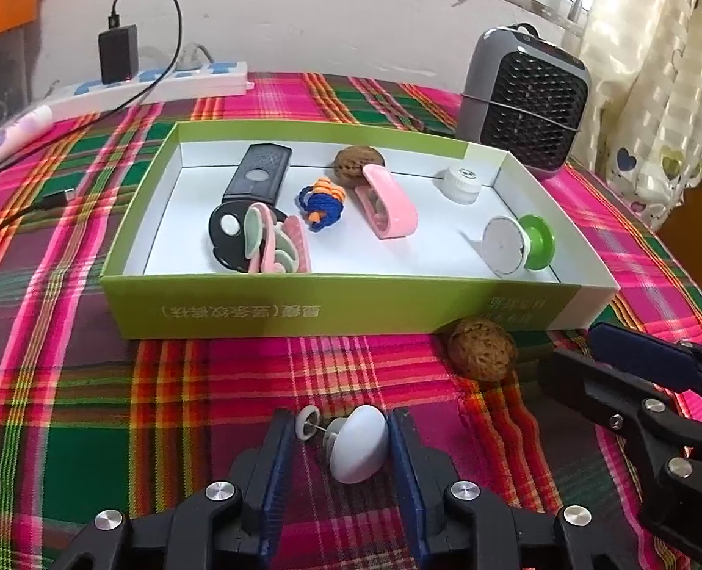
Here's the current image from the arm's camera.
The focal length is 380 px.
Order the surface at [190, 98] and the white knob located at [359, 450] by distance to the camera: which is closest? The white knob located at [359, 450]
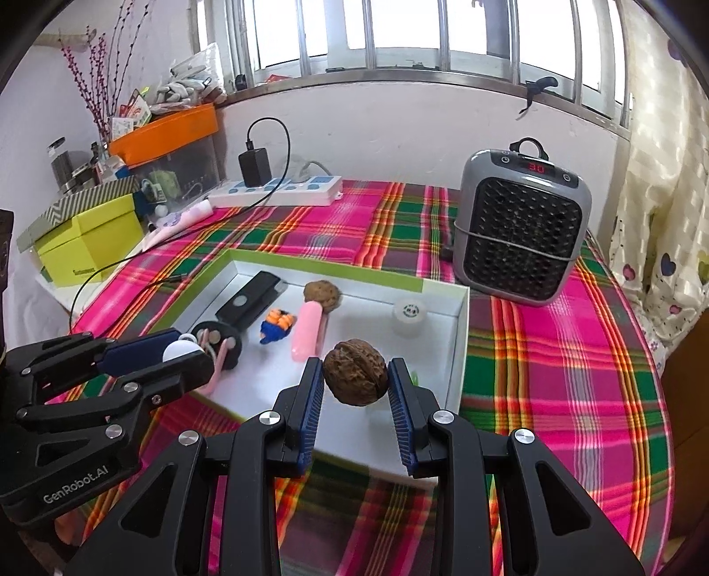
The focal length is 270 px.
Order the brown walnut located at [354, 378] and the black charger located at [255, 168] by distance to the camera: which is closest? The brown walnut
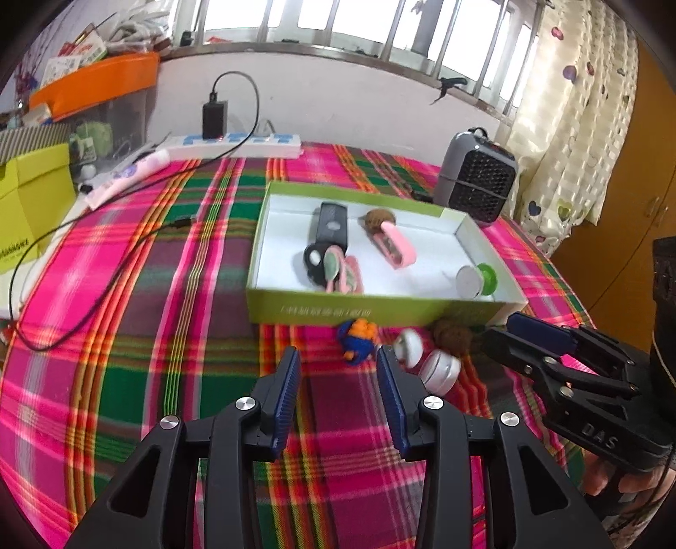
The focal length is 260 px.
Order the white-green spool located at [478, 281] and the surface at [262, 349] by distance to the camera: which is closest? The surface at [262, 349]
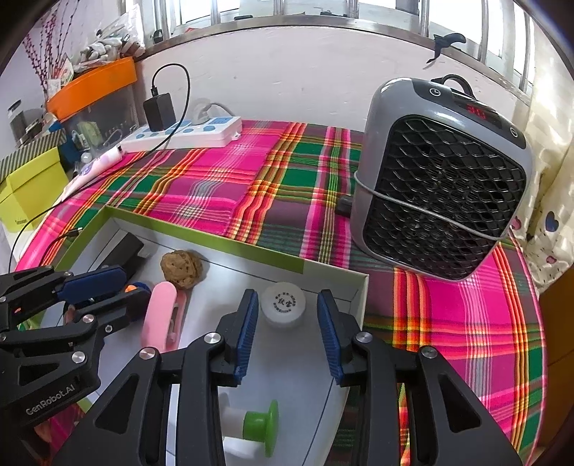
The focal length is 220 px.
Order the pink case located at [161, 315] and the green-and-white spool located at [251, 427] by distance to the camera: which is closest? The green-and-white spool
